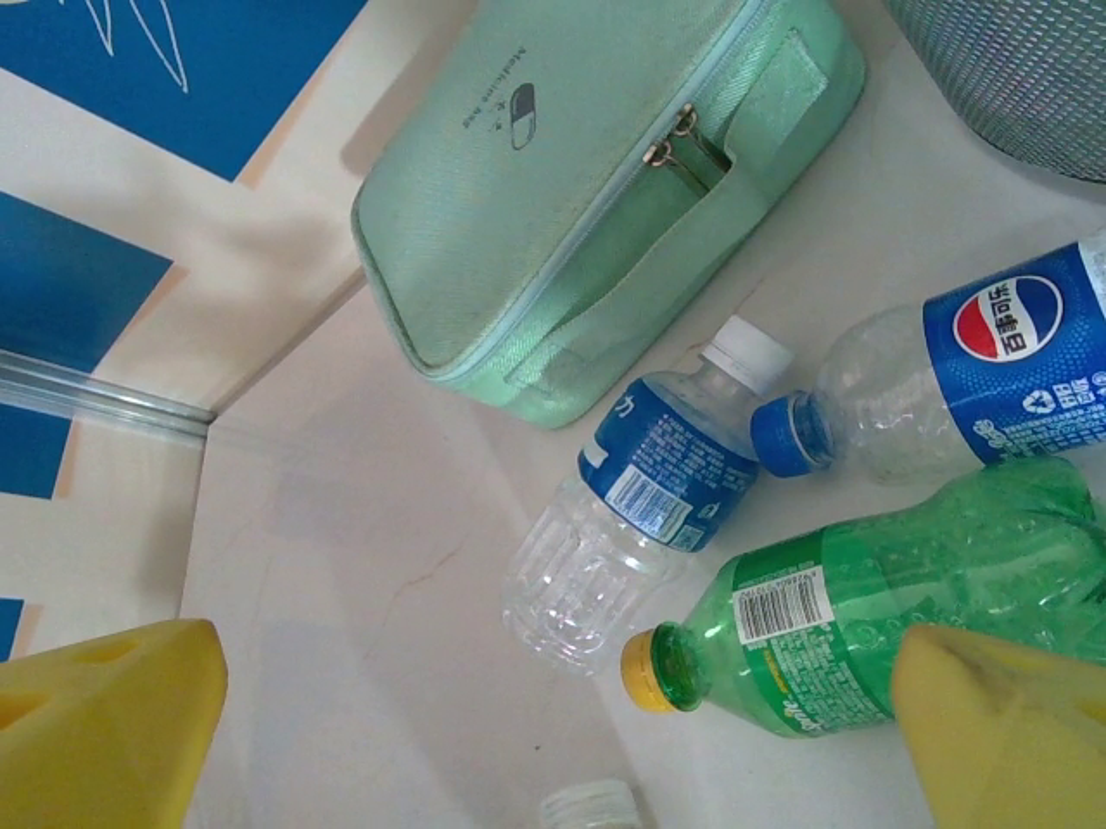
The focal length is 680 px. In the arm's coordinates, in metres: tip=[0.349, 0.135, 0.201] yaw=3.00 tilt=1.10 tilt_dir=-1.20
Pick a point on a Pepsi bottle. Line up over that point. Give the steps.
Pepsi bottle: pixel (966, 370)
Where the gripper would land: (960, 691)
Gap right in the picture ≈ 0.035 m
Gap up in the picture ≈ 0.083 m
Picture right, in the arm's axes = (cos(yaw), sin(yaw)) = (cos(3.00), sin(3.00)) = (-0.990, 0.141)
Picture up, in the arm's axes = (-sin(yaw), cos(yaw)) = (-0.141, -0.990)
Move = gap right · picture right + gap up · picture up = 0.035 · (-0.990, 0.141) + 0.083 · (-0.141, -0.990) = (-0.046, -0.077) m
New position = tip + move = (0.349, 0.135) + (-0.046, -0.077) = (0.303, 0.058) m
Length of the move = √((-0.046)² + (-0.077)²) = 0.090 m
Lined up to begin with (within 0.02 m)? 0.090 ≥ 0.02, so no
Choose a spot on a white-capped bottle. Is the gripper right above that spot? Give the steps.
White-capped bottle: pixel (640, 499)
Where the gripper would land: (960, 691)
Gap right in the picture ≈ -0.080 m
Gap up in the picture ≈ 0.068 m
Picture right, in the arm's axes = (cos(yaw), sin(yaw)) = (cos(3.00), sin(3.00)) = (-0.990, 0.141)
Picture up, in the arm's axes = (-sin(yaw), cos(yaw)) = (-0.141, -0.990)
Move = gap right · picture right + gap up · picture up = -0.080 · (-0.990, 0.141) + 0.068 · (-0.141, -0.990) = (0.070, -0.079) m
New position = tip + move = (0.349, 0.135) + (0.070, -0.079) = (0.419, 0.056) m
Length of the move = √(0.070² + (-0.079)²) = 0.106 m
Lined up (within 0.02 m)? 0.106 ≥ 0.02, so no
